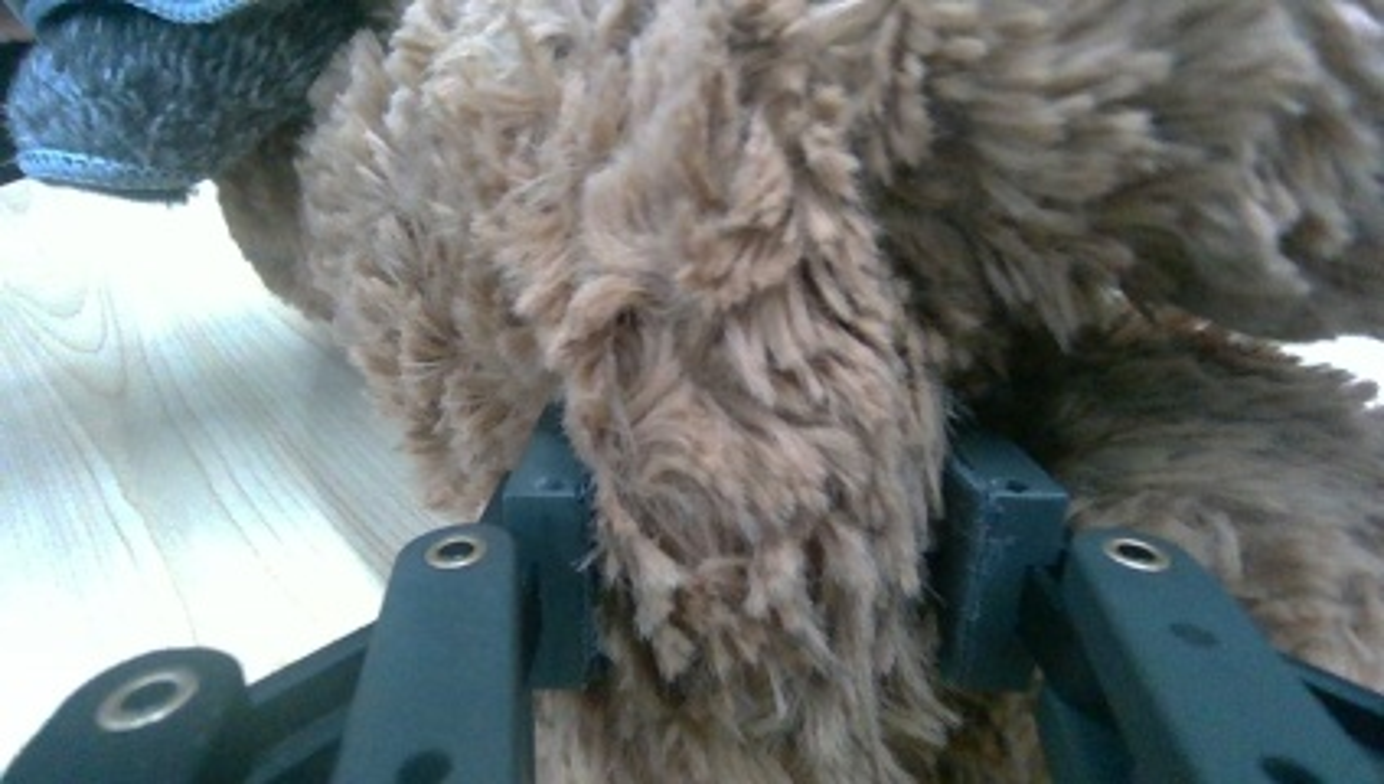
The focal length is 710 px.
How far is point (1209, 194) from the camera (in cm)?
6.7
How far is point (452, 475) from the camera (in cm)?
10.8
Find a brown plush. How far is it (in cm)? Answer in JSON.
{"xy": [785, 227], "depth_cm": 7.1}
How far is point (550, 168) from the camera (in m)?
0.08
